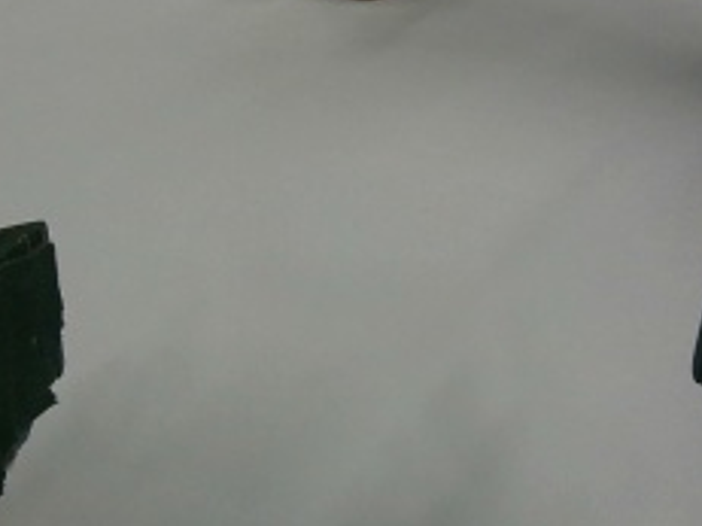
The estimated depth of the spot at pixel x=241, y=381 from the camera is 7.3 inches.
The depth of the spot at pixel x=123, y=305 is 7.7 inches.
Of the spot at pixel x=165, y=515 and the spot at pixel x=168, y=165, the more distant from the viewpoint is the spot at pixel x=168, y=165.
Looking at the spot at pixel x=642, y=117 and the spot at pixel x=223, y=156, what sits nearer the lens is the spot at pixel x=223, y=156.
